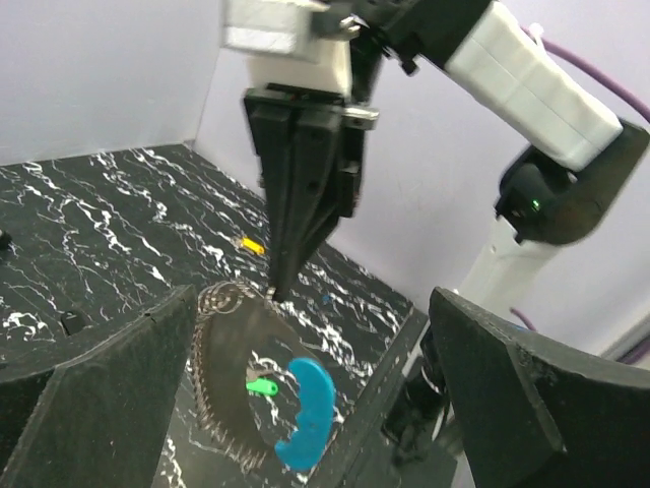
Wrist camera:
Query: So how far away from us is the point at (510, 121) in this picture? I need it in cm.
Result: 34.1 centimeters
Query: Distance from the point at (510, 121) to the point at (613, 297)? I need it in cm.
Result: 56.3 centimeters
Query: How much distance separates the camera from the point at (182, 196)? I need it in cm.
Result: 82.7 centimeters
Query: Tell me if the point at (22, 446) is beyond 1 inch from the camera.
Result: yep
